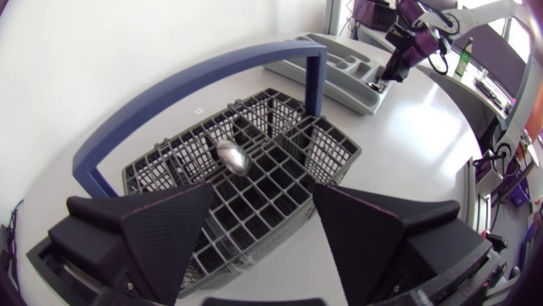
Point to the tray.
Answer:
(334, 63)

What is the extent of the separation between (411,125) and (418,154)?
0.310 feet

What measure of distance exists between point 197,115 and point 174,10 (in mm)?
384

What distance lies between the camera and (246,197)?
0.512 feet

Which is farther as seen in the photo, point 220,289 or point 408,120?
point 408,120

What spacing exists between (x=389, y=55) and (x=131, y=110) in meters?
0.946

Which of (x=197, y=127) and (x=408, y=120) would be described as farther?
(x=408, y=120)

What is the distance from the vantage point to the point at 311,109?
205 mm

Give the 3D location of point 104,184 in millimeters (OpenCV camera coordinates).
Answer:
(-98, 28, 87)

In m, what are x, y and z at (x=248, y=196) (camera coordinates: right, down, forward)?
(-0.013, 0.049, 0.158)

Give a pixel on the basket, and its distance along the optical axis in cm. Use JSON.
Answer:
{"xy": [280, 184], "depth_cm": 16.7}

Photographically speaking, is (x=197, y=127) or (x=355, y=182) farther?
(x=355, y=182)

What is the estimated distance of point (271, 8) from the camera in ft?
2.488

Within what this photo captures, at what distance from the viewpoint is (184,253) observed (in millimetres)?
71

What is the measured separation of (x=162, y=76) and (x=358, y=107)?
1.959 feet

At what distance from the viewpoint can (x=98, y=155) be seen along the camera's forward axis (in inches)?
2.83

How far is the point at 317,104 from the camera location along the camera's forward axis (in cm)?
19.9

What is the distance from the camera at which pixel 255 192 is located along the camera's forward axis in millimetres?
157

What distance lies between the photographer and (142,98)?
84mm
